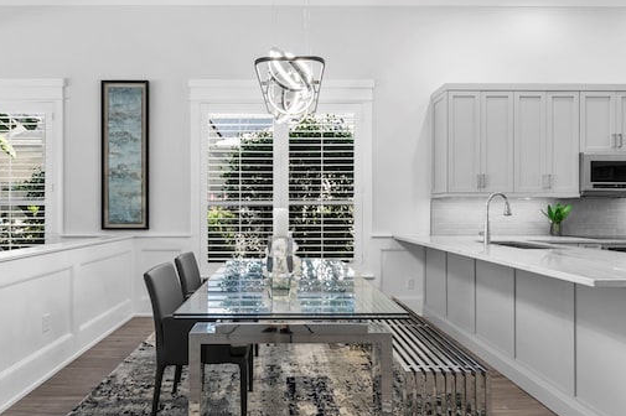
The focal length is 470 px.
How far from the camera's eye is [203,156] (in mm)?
4914

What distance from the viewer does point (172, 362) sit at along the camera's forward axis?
229 centimetres

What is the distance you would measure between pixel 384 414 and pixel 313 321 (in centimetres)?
49

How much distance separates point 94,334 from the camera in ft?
12.6

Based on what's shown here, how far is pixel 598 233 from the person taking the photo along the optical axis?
5083 mm

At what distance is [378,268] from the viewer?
506cm

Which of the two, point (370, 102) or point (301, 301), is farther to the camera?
point (370, 102)

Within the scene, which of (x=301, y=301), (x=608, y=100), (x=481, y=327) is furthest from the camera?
(x=608, y=100)

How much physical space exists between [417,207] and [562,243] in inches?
54.7

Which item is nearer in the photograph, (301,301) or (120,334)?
(301,301)

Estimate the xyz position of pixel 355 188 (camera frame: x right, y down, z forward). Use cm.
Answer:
(44, -20, 502)

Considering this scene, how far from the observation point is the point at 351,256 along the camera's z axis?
501 centimetres

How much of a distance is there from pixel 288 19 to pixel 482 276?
323 centimetres

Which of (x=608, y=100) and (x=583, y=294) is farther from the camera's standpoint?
(x=608, y=100)

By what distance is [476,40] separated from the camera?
201 inches

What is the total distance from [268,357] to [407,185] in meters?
2.47

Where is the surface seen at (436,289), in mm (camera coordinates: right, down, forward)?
(1202, 792, 4671)

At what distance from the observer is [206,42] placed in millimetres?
4908

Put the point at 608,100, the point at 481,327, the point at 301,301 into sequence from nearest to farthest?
1. the point at 301,301
2. the point at 481,327
3. the point at 608,100

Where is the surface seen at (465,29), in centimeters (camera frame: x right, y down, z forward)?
(161, -190, 510)

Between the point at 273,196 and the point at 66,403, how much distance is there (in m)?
2.78

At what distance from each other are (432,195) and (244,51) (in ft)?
8.13

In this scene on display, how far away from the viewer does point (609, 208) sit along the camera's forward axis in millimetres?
5084
